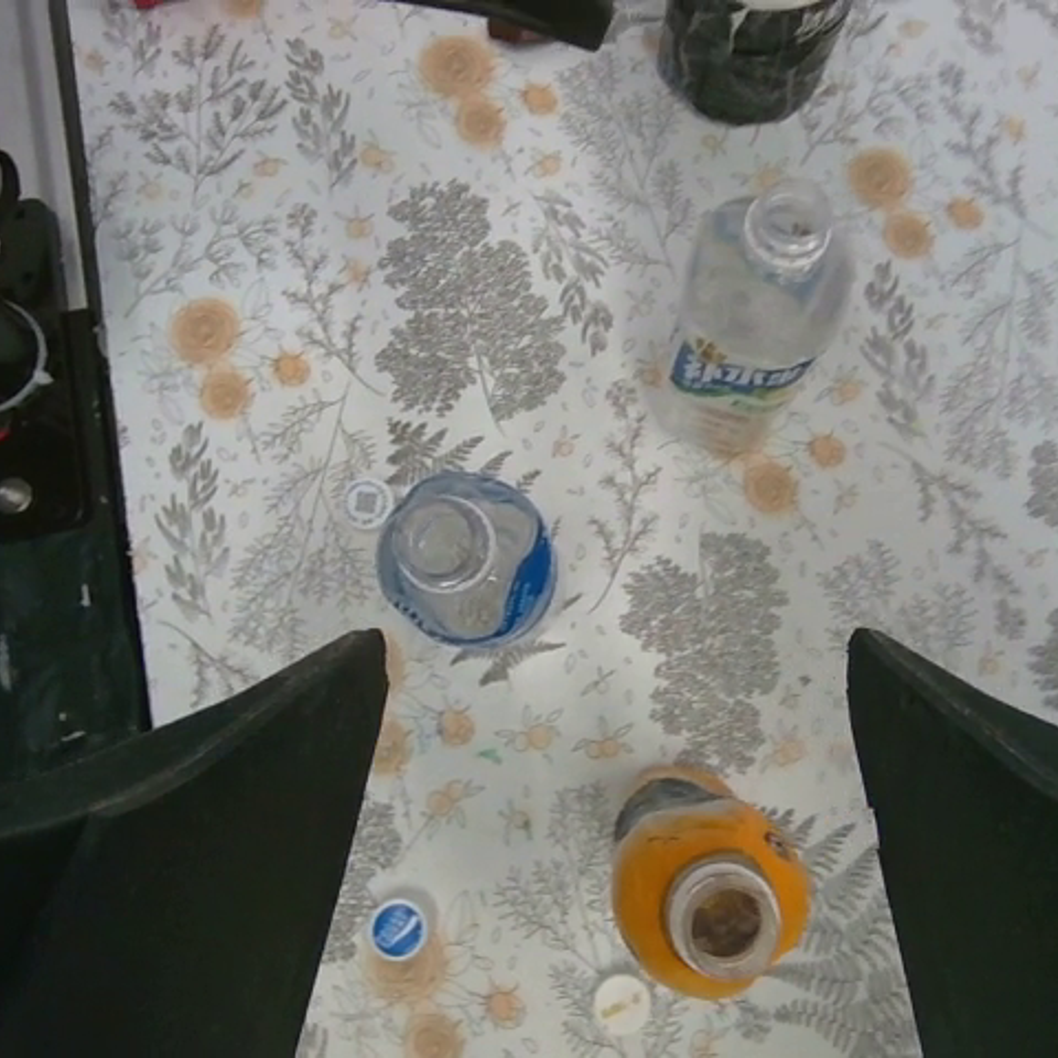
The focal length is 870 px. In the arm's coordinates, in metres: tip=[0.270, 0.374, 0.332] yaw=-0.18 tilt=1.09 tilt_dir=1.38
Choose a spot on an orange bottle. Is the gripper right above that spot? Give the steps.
Orange bottle: at (706, 876)
Going straight down, the gripper lands at: (609, 706)
Offset right in the picture ≈ 0.027 m
Offset up in the picture ≈ -0.054 m
Picture right, in the arm's axes = (cos(yaw), sin(yaw)) = (cos(-0.18), sin(-0.18)) = (0.984, -0.179)
Picture up, in the arm's axes = (-sin(yaw), cos(yaw)) = (0.179, 0.984)
Move = offset right * picture right + offset up * picture up = 0.027 * (0.984, -0.179) + (-0.054) * (0.179, 0.984) = (0.017, -0.058) m
Target = tip + move = (0.270, 0.374) + (0.017, -0.058) = (0.287, 0.316) m
Length of the move = sqrt(0.017^2 + (-0.058)^2) = 0.060 m
Lined up (within 0.02 m)? 0.060 >= 0.02, so no
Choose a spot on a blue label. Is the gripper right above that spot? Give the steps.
Blue label: at (397, 924)
Going straight down, the gripper lands at: (609, 706)
Offset right in the picture ≈ -0.103 m
Offset up in the picture ≈ -0.106 m
Picture right, in the arm's axes = (cos(yaw), sin(yaw)) = (cos(-0.18), sin(-0.18)) = (0.984, -0.179)
Picture up, in the arm's axes = (-sin(yaw), cos(yaw)) = (0.179, 0.984)
Move = offset right * picture right + offset up * picture up = -0.103 * (0.984, -0.179) + (-0.106) * (0.179, 0.984) = (-0.120, -0.086) m
Target = tip + move = (0.270, 0.374) + (-0.120, -0.086) = (0.150, 0.288) m
Length of the move = sqrt((-0.120)^2 + (-0.086)^2) = 0.148 m
Lined up (within 0.02 m)? 0.148 >= 0.02, so no
